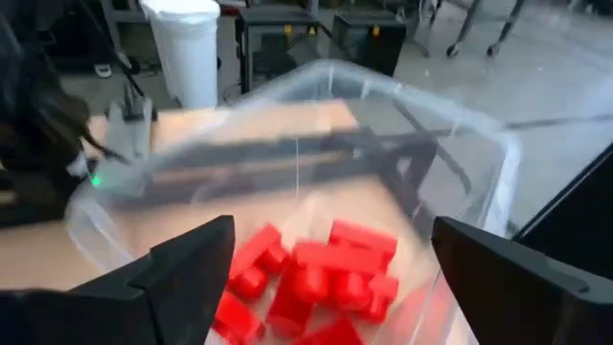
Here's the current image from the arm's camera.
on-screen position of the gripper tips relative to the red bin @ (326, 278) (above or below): Above.
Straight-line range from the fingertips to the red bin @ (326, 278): 6 inches.
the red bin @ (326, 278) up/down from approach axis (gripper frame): Down 4 inches.
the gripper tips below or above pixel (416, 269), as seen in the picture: Above.
